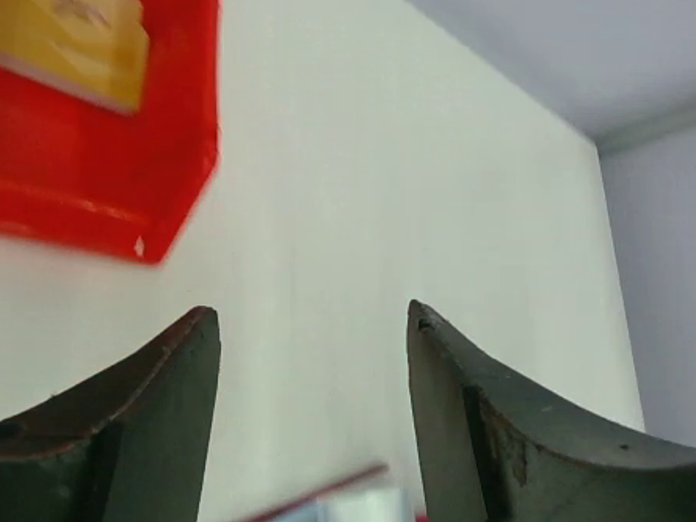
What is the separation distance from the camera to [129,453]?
0.077 metres

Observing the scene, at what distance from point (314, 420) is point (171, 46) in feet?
0.815

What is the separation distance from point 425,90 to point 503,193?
15.0cm

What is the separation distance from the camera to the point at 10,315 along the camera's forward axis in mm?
280

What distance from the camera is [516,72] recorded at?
30.55 inches

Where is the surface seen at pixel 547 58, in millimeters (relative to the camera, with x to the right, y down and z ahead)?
(244, -248, 755)

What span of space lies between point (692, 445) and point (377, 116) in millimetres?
625

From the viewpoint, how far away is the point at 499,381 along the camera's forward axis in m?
0.097

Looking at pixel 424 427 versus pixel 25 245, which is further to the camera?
pixel 25 245

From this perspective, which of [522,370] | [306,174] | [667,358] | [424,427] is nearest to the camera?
[424,427]

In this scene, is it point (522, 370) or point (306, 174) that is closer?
point (306, 174)

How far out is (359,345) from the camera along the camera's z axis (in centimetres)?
45.5

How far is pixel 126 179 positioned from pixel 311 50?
229 mm

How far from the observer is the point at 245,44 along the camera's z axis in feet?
1.447

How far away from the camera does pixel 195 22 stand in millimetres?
323

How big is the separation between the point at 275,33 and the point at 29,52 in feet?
0.702

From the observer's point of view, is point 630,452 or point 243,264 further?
point 243,264

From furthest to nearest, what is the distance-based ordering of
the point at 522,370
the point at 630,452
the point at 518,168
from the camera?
the point at 518,168
the point at 522,370
the point at 630,452

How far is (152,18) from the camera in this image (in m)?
0.347

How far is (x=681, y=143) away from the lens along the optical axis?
90.5 cm

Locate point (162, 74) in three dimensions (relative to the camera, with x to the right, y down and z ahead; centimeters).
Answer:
(-10.4, -10.5, 33.3)

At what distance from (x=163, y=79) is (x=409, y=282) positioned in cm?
26.9

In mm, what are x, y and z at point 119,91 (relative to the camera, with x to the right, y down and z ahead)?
(-127, -94, 330)
